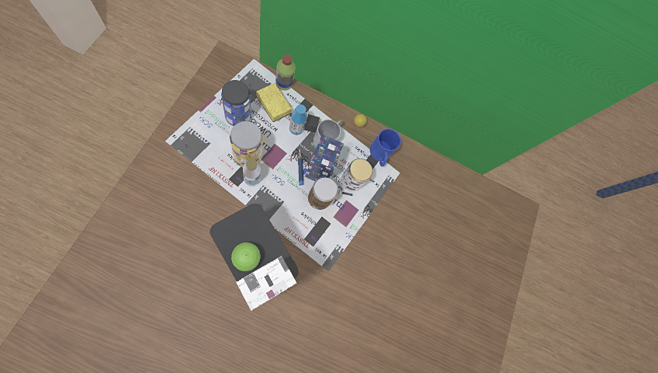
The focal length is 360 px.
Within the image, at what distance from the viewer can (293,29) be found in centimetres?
150.8

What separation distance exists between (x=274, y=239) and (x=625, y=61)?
3.659ft

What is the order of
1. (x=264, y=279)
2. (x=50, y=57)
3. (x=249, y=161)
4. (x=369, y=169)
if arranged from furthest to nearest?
(x=50, y=57) > (x=369, y=169) > (x=249, y=161) > (x=264, y=279)

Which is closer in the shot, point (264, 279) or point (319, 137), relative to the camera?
point (264, 279)

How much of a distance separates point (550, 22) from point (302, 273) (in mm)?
1018

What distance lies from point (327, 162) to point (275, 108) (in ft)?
0.940

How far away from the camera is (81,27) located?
5.549 ft

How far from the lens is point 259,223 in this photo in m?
0.837

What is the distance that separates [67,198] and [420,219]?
1.499m

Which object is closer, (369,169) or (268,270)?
(268,270)

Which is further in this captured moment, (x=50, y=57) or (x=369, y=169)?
(x=50, y=57)

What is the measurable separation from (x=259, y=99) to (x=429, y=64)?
659 millimetres

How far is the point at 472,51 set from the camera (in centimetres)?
123.1

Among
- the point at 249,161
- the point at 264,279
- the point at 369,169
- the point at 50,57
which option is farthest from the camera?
the point at 50,57

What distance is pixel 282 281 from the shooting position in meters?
0.664

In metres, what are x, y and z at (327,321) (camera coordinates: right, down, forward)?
(-0.006, 0.385, 1.032)

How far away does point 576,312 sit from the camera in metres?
1.887

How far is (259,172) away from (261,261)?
0.298 metres

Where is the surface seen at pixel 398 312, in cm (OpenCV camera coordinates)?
(20.8, 37.7, 107.7)

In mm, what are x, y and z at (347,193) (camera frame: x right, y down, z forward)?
(58, 21, 1142)

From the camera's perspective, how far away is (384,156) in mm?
1171

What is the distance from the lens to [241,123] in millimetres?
988

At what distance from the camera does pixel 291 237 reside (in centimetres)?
107.9
